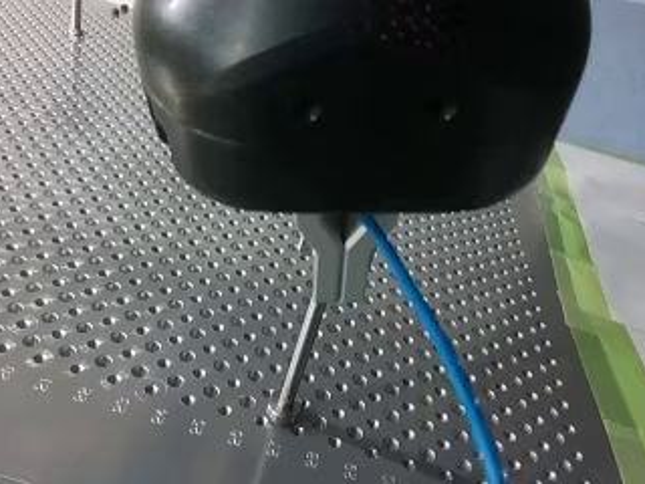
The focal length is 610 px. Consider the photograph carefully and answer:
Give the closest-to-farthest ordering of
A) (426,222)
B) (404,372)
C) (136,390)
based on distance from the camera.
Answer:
(136,390) → (404,372) → (426,222)

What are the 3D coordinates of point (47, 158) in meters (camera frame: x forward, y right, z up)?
(0.477, -0.217, 0.066)

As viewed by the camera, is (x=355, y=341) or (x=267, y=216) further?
(x=267, y=216)

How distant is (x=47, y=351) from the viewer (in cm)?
31.7

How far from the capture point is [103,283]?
372 mm

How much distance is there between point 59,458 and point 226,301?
0.476 ft

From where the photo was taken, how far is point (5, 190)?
428 mm

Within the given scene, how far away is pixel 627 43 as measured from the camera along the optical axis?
1108 millimetres

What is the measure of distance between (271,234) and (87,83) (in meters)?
0.290

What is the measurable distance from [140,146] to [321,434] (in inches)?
12.78

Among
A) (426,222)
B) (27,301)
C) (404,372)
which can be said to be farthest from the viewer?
(426,222)

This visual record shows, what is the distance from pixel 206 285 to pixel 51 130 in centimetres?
23.1

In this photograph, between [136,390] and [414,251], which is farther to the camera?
[414,251]

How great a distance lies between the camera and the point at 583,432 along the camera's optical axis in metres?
0.374

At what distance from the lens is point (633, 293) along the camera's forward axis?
543 mm

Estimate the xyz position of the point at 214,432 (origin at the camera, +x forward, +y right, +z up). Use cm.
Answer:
(30.3, -5.4, -9.6)

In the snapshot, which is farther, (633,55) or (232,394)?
(633,55)

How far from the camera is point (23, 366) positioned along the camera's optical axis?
0.306 meters

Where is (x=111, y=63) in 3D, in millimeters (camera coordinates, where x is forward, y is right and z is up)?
(674, -232, 197)

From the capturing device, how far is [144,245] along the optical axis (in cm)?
41.6

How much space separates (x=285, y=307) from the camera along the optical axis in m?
0.398

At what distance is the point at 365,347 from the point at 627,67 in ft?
2.989

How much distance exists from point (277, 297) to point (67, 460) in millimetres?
172
